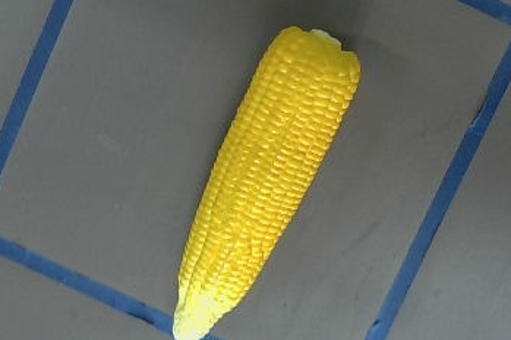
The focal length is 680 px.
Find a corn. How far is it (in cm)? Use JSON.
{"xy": [303, 82], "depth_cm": 33.1}
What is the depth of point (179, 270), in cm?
38.9
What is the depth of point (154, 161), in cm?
38.3
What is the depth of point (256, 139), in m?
0.338
